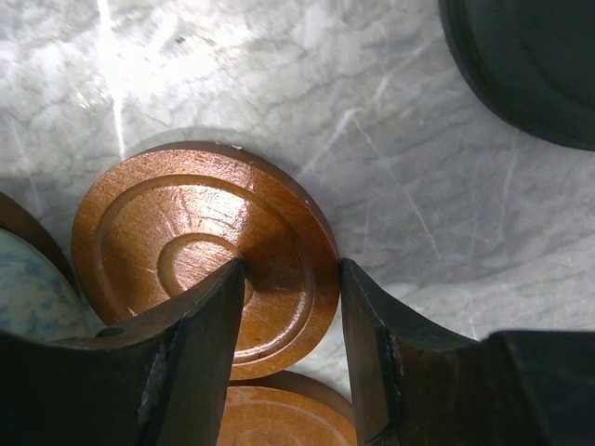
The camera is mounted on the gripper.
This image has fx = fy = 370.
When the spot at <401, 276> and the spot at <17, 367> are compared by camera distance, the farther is the spot at <401, 276>.
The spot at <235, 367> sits 0.167 m from the camera.
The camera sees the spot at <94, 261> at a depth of 0.149 m.
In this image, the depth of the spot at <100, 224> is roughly 0.142 m.
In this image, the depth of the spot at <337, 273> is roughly 0.142 m.
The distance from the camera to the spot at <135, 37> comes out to 0.121 m.
